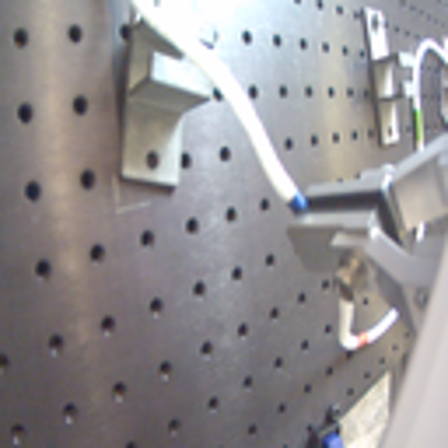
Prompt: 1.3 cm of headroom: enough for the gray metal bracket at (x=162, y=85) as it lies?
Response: No

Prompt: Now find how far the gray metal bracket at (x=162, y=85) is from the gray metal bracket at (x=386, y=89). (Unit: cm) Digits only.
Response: 21.6

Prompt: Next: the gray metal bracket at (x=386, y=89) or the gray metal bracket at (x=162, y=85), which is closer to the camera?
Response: gray metal bracket at (x=162, y=85)

